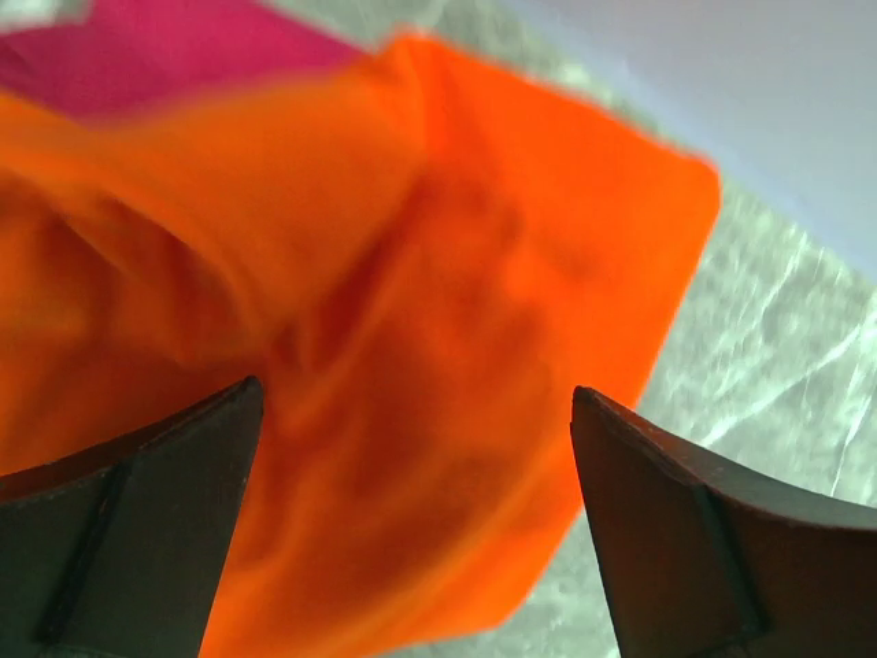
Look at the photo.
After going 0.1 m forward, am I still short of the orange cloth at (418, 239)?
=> No
